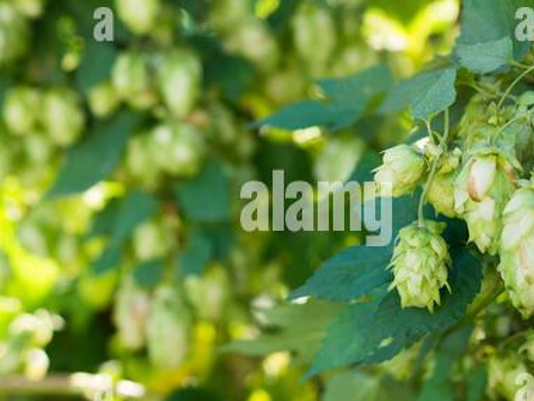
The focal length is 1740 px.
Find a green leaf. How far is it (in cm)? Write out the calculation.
Position in the image: (395, 321)
Opposite edges: (308, 372), (481, 277)
Apparent size = sqrt((481 - 308)^2 + (372 - 277)^2) = 197 px
Real size: about 6.2 cm
Depth = focal length * real size / apparent size = 1740 * 6.2 / 197 = 54.8 cm
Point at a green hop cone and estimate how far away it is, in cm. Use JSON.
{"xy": [531, 242], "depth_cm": 49.3}
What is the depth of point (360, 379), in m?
0.773
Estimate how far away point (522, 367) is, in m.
0.604
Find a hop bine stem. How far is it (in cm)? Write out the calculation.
Position in the image: (433, 165)
Opposite edges: (419, 225), (446, 109)
Apparent size = sqrt((446 - 419)^2 + (225 - 109)^2) = 119 px
Real size: about 3.7 cm
Depth = focal length * real size / apparent size = 1740 * 3.7 / 119 = 54.1 cm
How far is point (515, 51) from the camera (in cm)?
56.0
